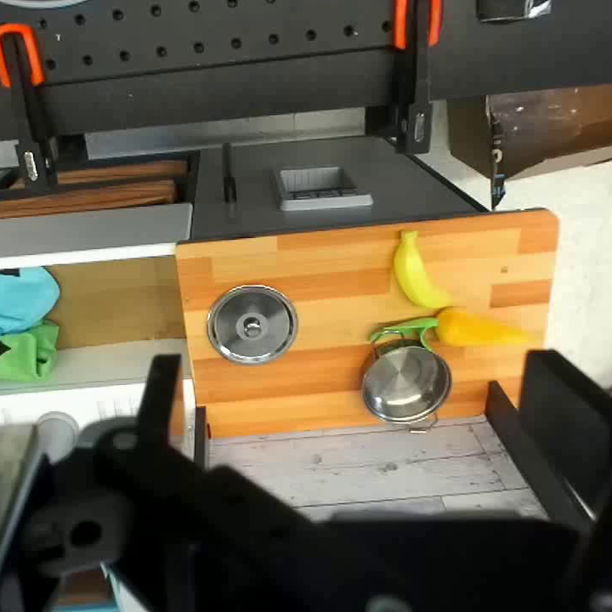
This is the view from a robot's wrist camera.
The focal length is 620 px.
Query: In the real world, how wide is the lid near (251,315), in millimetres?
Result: 98 millimetres
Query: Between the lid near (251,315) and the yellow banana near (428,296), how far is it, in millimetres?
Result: 188 millimetres
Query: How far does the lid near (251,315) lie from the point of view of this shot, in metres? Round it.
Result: 0.68 metres
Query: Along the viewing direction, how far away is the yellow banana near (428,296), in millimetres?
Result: 647 millimetres
